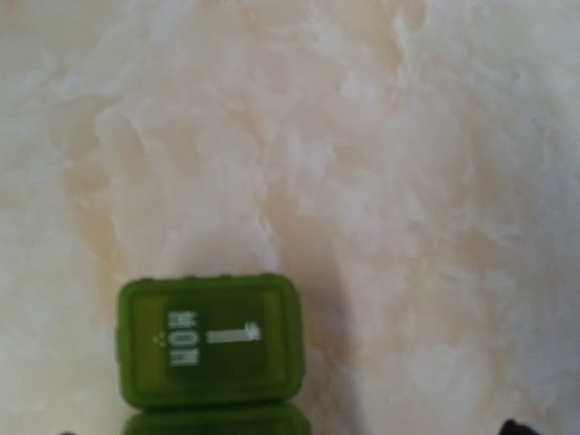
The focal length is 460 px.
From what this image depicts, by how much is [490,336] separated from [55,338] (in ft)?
0.421

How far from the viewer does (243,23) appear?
0.149 m

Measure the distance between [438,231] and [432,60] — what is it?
64 millimetres

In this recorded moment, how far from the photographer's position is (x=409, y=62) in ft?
0.515

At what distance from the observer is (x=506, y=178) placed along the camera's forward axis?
15.3 centimetres

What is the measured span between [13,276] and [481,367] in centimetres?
14.0

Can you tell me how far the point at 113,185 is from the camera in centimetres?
12.7

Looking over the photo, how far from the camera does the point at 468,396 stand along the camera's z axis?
130 millimetres

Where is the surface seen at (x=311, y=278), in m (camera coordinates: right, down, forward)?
(0.007, 0.017, 0.131)

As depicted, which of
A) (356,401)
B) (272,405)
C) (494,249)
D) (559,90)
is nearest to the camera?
(272,405)

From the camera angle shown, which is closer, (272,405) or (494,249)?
(272,405)

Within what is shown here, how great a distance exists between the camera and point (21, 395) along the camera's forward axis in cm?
10.8

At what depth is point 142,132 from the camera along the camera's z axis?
5.23 inches

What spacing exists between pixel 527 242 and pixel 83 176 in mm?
144

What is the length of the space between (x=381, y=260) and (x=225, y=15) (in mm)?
96

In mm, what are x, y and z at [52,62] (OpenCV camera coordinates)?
(-74, -49, 133)

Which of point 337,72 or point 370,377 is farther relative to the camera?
point 337,72

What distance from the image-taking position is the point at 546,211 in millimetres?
152

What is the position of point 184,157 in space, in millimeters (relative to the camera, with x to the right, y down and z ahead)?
(-30, -18, 133)

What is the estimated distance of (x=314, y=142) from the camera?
0.466ft

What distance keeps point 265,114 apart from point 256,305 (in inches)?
2.56

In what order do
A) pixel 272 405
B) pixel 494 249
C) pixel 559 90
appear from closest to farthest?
pixel 272 405 → pixel 494 249 → pixel 559 90
